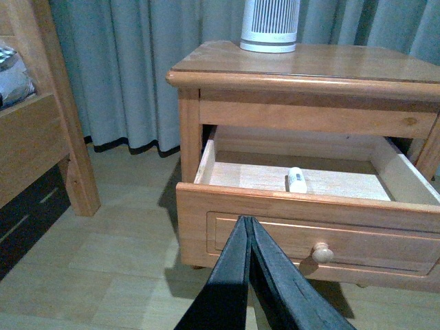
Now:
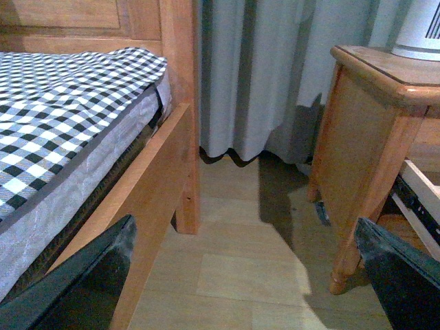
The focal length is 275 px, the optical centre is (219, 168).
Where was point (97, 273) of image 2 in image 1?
on the gripper
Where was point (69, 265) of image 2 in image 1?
on the gripper
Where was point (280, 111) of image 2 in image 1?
hidden
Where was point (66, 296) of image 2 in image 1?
on the gripper
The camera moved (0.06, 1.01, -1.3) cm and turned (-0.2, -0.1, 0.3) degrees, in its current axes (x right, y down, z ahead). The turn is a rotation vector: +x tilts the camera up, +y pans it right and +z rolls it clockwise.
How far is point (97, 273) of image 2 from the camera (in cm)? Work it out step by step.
In image 1: it moves with the camera, so can't triangulate
Depth ~ 7.6 cm
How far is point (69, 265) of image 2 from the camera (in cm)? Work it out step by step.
In image 1: it moves with the camera, so can't triangulate
Depth ~ 7.2 cm
